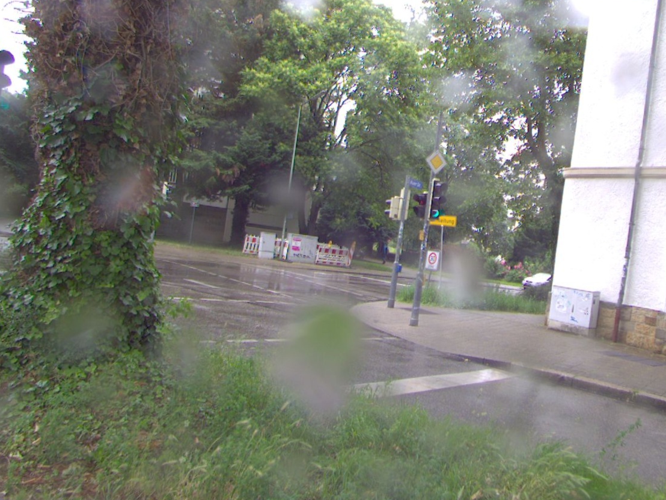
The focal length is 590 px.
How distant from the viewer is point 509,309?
18.7 m

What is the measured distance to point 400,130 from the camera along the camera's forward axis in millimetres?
35123

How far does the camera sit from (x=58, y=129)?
3366 centimetres

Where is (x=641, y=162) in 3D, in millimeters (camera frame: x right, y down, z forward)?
(6892, -1880, 12435)

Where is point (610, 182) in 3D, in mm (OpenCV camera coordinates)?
(6541, -1532, 13217)

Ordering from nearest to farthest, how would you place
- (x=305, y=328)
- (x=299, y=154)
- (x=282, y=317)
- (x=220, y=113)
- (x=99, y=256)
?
1. (x=99, y=256)
2. (x=305, y=328)
3. (x=282, y=317)
4. (x=220, y=113)
5. (x=299, y=154)

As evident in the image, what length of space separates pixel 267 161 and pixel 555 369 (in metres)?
27.0

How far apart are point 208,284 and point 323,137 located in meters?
18.7

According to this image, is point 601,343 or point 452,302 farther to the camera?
point 452,302

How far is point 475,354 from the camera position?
10134 mm

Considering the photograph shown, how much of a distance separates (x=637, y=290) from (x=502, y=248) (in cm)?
5540

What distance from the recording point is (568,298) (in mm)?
13435

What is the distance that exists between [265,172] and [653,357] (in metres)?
26.8

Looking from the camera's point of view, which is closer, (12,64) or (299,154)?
(12,64)

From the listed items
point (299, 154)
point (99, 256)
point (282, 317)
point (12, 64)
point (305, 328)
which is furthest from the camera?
point (299, 154)

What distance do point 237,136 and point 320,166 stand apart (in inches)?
232

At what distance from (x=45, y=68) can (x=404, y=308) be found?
27929 mm

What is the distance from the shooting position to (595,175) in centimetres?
1349

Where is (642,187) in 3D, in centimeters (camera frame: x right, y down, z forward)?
(697, -136, 1254)

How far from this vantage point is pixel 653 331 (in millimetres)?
11980

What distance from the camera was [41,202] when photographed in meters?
44.0

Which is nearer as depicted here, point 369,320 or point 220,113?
point 369,320

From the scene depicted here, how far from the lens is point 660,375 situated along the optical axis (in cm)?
918
